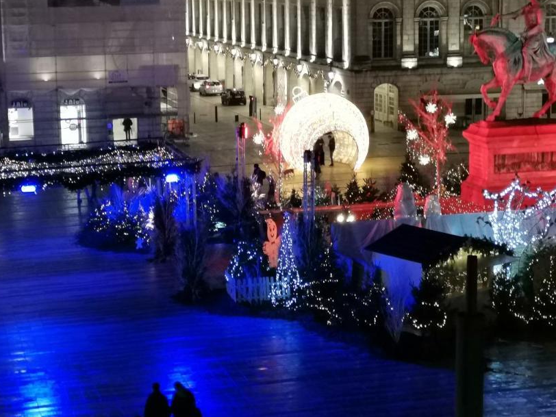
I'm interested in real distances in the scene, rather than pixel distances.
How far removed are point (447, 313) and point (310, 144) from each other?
18.3 m

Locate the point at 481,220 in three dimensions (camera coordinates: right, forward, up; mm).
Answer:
(4756, 27795, -270)

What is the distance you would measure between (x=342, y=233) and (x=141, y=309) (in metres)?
5.11

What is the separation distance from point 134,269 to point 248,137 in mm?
28039

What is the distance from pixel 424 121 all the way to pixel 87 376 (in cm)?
3547

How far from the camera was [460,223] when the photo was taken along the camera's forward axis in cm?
2819

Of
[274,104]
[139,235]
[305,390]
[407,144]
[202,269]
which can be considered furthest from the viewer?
[274,104]

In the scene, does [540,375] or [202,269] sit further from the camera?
[202,269]

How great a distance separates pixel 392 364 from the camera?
21.8m

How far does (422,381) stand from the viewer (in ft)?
68.3

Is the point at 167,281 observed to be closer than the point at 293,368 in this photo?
No

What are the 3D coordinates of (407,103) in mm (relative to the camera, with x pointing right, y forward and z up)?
(6267, 57561, 5122)

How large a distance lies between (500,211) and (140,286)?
8598 millimetres

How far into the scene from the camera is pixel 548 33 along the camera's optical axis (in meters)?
59.4

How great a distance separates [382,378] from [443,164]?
2377cm

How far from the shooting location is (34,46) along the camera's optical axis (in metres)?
51.9

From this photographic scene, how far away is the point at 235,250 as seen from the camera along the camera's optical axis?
3139 cm

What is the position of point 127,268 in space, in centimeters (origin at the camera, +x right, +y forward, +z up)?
(-381, 2987, -150)

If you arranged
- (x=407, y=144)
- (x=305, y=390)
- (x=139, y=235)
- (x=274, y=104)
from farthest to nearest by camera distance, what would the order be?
(x=274, y=104) → (x=407, y=144) → (x=139, y=235) → (x=305, y=390)

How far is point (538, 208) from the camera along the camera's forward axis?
27.6 metres

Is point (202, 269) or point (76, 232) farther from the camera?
point (76, 232)

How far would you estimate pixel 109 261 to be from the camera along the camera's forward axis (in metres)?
30.5

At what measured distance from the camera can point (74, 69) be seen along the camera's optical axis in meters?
52.8
